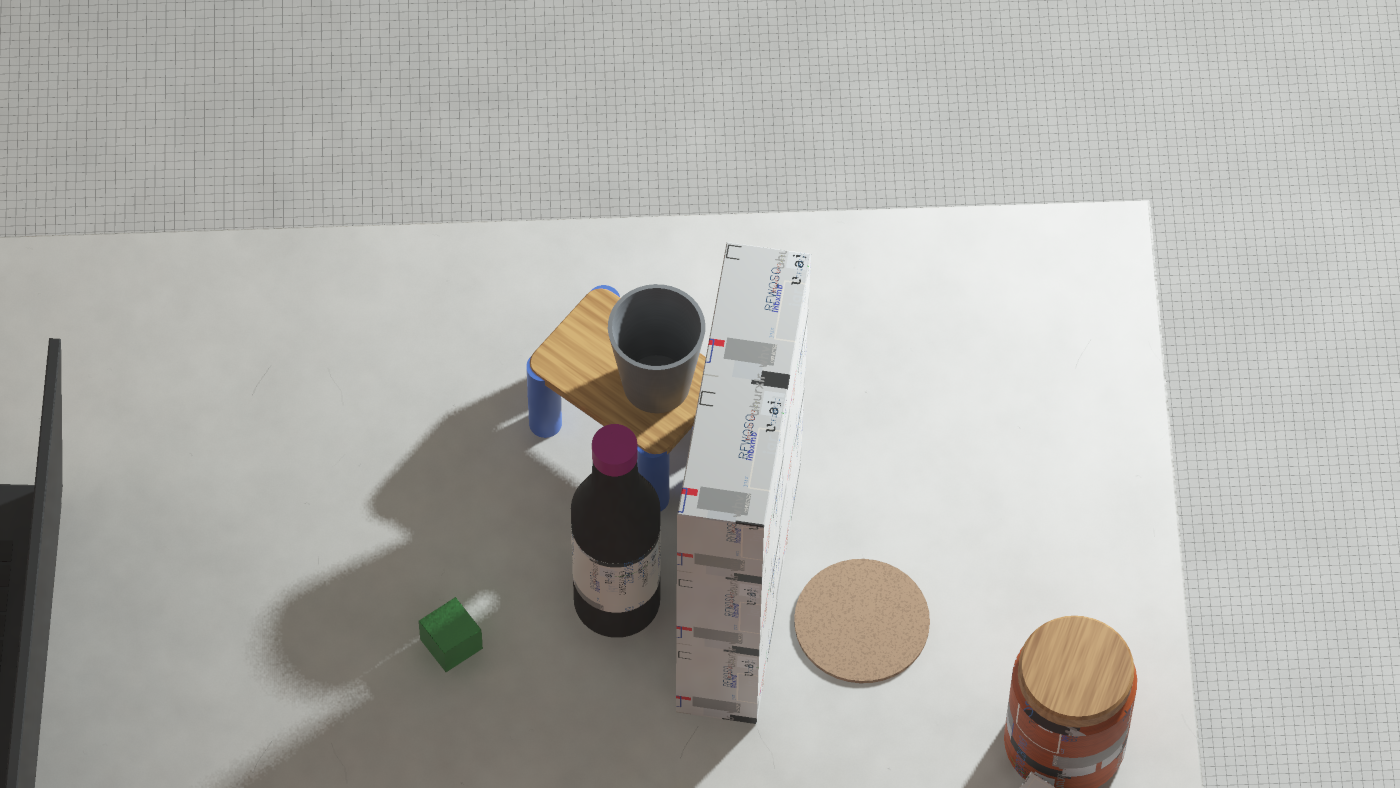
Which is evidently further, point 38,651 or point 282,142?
point 282,142

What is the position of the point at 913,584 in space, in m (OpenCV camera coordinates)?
(0.148, 0.132, 3.746)

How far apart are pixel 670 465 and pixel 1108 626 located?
364 mm

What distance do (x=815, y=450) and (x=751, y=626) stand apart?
0.868ft

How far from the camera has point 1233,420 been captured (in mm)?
4618

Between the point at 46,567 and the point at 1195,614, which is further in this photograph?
the point at 1195,614

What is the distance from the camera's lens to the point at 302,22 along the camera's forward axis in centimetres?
479.9

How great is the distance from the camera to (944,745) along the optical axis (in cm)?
369.4

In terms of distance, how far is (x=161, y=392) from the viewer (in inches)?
150.31

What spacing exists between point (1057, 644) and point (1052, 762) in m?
0.087

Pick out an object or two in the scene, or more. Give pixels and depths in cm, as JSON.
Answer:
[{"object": "box", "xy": [741, 482], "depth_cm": 344.9}, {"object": "bottle", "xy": [616, 539], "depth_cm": 360.3}]

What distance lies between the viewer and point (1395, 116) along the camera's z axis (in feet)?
15.619

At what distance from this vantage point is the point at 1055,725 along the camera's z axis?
3.586 m

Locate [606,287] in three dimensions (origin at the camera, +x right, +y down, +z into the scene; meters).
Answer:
(-0.065, -0.074, 3.764)

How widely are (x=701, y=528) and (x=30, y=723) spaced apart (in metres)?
0.467

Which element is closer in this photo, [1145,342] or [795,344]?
[795,344]

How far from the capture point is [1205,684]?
450.1 cm

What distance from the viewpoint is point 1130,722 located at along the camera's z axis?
364.2 cm
